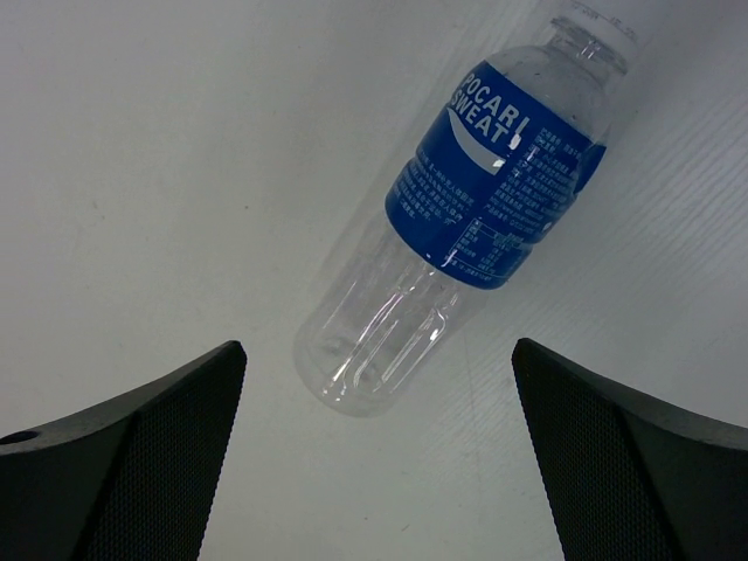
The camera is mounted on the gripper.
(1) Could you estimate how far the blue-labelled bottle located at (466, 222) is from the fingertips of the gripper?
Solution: around 56 millimeters
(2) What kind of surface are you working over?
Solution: A plain, pale, flat surface.
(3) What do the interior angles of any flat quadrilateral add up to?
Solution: They add up to 360 degrees.
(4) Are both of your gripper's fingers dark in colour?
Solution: Yes, both are dark.
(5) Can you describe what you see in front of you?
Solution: A clear plastic bottle with a blue Pocari Sweat label is lying on its side on a pale surface. Two dark gripper fingers reach in from the bottom corners of the view, and nothing is held between them.
